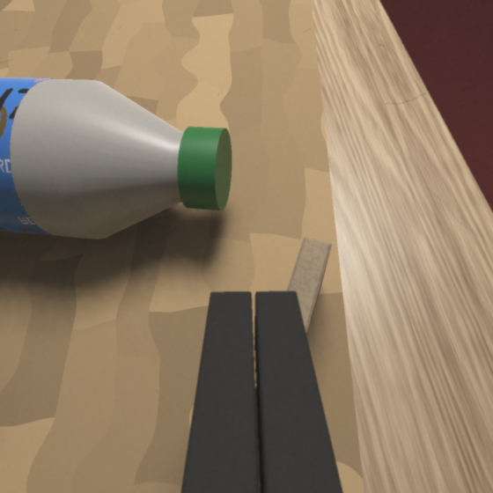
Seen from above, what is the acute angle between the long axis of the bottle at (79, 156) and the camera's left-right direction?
8°.
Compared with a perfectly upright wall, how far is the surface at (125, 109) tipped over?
55°.
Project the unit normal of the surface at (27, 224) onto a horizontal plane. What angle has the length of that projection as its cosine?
0°.
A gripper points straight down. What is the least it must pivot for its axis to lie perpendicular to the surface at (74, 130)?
32°.
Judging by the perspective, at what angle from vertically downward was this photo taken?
27°.
